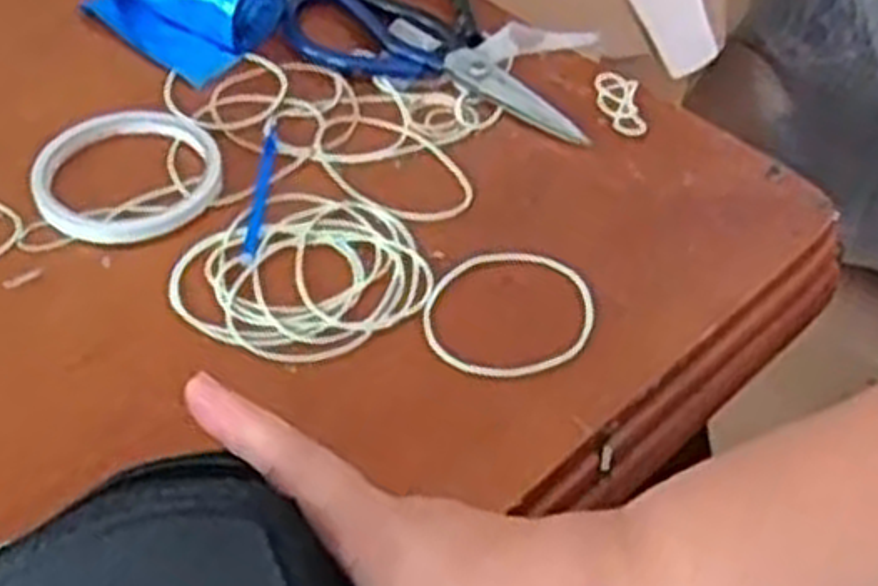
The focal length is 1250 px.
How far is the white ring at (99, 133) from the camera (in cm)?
61.0
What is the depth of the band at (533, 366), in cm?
55.3
